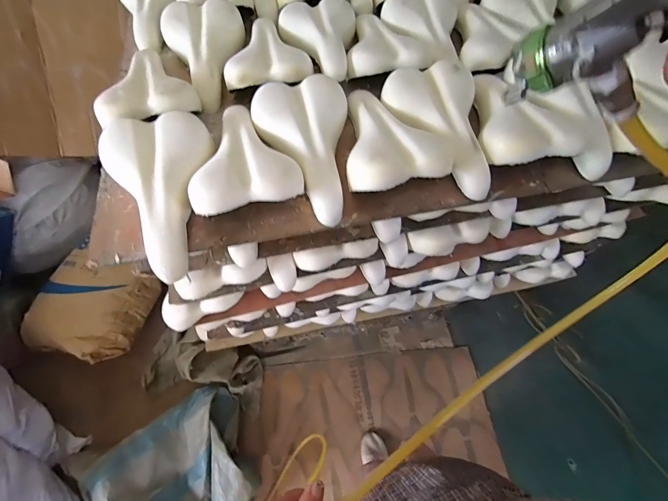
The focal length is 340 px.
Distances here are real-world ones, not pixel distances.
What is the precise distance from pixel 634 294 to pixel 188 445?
66.70 inches

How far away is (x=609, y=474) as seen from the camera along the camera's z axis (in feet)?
3.917

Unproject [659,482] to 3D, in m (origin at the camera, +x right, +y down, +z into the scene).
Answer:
(1.074, 0.766, 1.119)

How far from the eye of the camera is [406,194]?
1.802 feet

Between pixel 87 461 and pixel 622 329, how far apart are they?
1.870 m

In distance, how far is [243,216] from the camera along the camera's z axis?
0.527 metres

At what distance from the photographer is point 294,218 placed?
20.66 inches

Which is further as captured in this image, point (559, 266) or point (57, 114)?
point (57, 114)

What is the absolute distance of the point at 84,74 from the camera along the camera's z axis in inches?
47.80

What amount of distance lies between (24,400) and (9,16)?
1229mm

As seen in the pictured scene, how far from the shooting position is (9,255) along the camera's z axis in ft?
4.049

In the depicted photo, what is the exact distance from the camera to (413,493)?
0.600m

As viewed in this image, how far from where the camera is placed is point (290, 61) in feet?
1.957

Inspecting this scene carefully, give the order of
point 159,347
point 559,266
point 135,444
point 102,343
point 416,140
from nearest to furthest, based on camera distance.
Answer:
point 416,140 < point 559,266 < point 135,444 < point 102,343 < point 159,347

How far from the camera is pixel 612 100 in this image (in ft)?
0.558

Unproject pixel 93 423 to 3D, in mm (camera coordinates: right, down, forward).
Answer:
(-858, 615, 1207)

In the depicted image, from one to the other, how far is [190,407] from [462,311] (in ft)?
3.482

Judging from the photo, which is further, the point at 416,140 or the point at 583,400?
the point at 583,400

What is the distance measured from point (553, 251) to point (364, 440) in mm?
840

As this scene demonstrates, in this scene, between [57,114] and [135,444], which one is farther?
[57,114]

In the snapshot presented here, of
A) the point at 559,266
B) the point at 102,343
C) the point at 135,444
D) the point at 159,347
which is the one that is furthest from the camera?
the point at 159,347

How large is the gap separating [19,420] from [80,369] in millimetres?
254

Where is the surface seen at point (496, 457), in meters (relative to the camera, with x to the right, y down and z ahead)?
(0.539, 0.687, 1.128)
